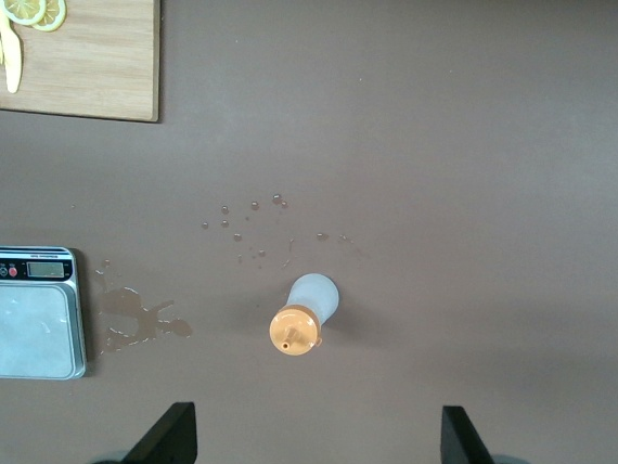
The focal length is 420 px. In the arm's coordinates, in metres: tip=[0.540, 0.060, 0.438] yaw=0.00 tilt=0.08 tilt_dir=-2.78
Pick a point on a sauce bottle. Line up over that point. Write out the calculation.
Sauce bottle: at (301, 316)
Going straight down, the gripper lands at: (360, 259)
Offset right in the image ≈ -0.058 m
Offset up in the image ≈ -0.038 m
Image right, in the arm's axes = (cos(yaw), sin(yaw)) = (cos(0.00), sin(0.00)) = (1.000, 0.000)
Image up, in the arm's axes = (-sin(yaw), cos(yaw)) = (0.000, 1.000)
Move = offset right · image right + offset up · image up = -0.058 · (1.000, 0.000) + (-0.038) · (0.000, 1.000) = (-0.058, -0.038) m
Target = tip + move = (0.540, 0.060) + (-0.058, -0.038) = (0.482, 0.022) m
Distance to move = √((-0.058)² + (-0.038)²) = 0.069 m
Lined up before moving (within 0.02 m)? 0.069 ≥ 0.02, so no
